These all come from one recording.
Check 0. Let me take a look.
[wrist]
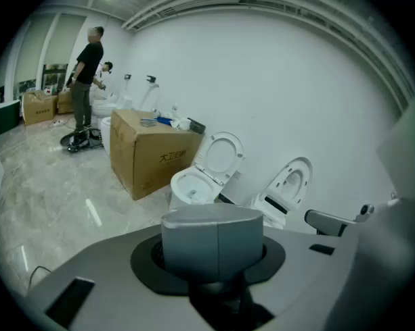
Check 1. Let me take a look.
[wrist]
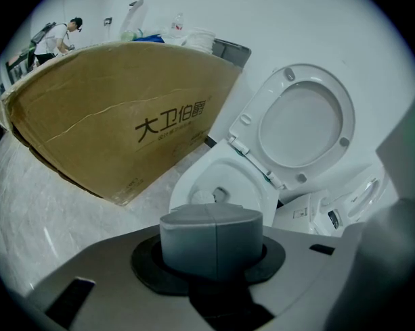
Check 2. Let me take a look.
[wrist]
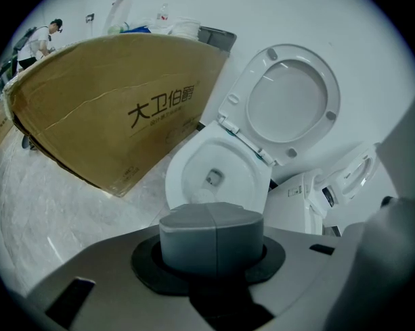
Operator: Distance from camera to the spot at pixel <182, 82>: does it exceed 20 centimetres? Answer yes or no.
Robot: yes
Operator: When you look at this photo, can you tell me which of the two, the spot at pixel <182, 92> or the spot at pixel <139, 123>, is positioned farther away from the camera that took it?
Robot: the spot at pixel <182, 92>
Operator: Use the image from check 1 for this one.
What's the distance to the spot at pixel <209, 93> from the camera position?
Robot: ~41.3 centimetres
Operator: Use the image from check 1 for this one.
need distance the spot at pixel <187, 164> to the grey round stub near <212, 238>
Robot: ~72.8 centimetres
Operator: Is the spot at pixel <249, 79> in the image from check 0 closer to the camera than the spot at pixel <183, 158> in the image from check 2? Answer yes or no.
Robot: no
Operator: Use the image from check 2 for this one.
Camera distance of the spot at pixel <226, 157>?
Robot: ~49.4 centimetres
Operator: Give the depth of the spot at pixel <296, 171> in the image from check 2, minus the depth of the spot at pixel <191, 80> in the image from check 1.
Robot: 39.6 centimetres
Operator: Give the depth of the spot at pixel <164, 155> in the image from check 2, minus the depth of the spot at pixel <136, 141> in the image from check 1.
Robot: 39.4 centimetres
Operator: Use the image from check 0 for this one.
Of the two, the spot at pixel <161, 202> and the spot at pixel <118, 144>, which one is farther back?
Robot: the spot at pixel <161, 202>
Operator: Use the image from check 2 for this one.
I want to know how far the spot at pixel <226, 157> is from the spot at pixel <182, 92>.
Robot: ~36.1 centimetres
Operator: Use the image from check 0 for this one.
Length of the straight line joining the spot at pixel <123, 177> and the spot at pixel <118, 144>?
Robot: ~29.7 centimetres
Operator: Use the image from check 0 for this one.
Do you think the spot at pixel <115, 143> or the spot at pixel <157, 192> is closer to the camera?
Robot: the spot at pixel <115, 143>
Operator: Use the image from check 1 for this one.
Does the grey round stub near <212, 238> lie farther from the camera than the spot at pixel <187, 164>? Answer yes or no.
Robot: no
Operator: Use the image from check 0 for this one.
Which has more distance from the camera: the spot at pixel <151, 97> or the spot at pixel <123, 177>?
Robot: the spot at pixel <151, 97>
